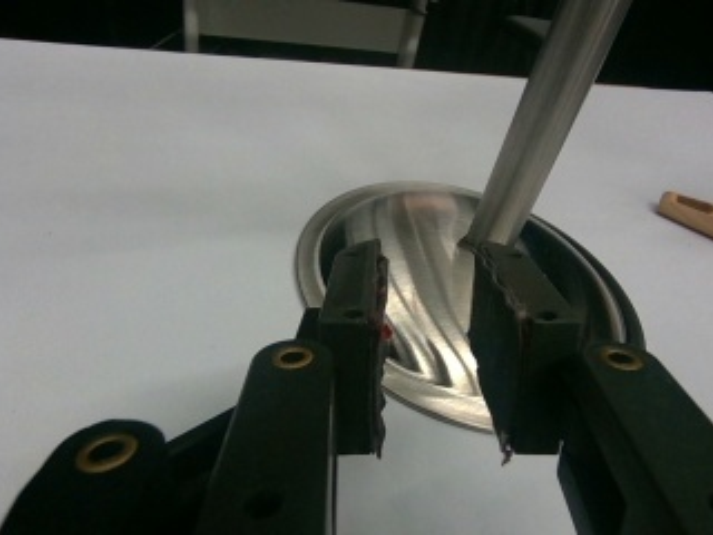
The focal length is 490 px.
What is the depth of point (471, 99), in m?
0.388
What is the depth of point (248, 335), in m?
0.160
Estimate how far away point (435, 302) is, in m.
0.187
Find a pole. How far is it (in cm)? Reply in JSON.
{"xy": [533, 123], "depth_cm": 15.5}
